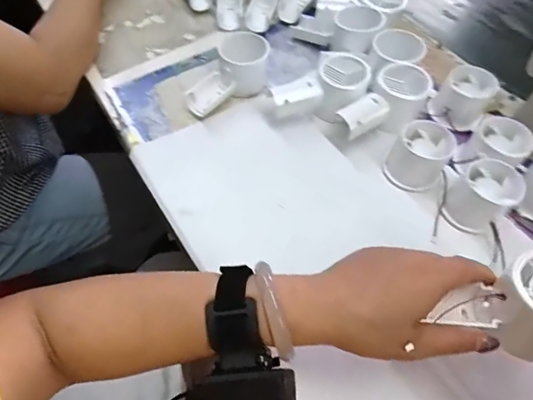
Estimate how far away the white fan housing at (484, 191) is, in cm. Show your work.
Opposite edges: (452, 225), (511, 166)
Actual span ≈ 7.9 cm
Span in pixels = √((511 − 452)² + (225 − 166)²) = 83 px
Focal length ≈ 410 px
Depth = focal length × actual span ÷ span in pixels = 410 × 7.9 ÷ 83 = 39.0 cm
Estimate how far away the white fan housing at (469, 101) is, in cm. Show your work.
Opposite edges: (486, 70), (449, 125)
Actual span ≈ 7.6 cm
Span in pixels = √((486 − 449)² + (125 − 70)²) = 66 px
Depth = focal length × actual span ÷ span in pixels = 410 × 7.6 ÷ 66 = 47.2 cm
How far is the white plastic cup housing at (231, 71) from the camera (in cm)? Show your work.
Opposite edges: (260, 35), (200, 118)
Actual span ≈ 12.2 cm
Span in pixels = √((260 − 200)² + (118 − 35)²) = 102 px
Depth = focal length × actual span ÷ span in pixels = 410 × 12.2 ÷ 102 = 49.0 cm
